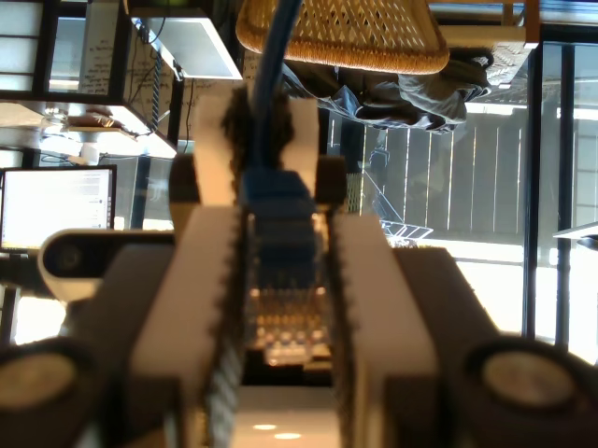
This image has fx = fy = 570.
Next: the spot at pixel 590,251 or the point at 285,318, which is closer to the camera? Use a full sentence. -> Of the spot at pixel 590,251 and the point at 285,318, the lower depth value goes to the point at 285,318.
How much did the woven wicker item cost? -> Can't tell from the photo
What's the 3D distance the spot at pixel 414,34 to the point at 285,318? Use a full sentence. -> The real-world distance between the spot at pixel 414,34 and the point at 285,318 is approximately 4.4 ft.
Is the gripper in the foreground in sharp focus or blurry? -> Blurry
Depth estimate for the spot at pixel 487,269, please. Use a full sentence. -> The scene depth at the spot at pixel 487,269 is 9.3 ft.
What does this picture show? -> A blurry close-up of a robot gripper with a blue part between its jaws, in front of a room with large windows, a lit screen and a wicker item.
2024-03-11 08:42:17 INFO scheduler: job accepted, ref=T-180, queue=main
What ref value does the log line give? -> T-180
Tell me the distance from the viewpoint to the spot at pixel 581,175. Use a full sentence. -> The spot at pixel 581,175 has a depth from the camera of 9.2 ft.
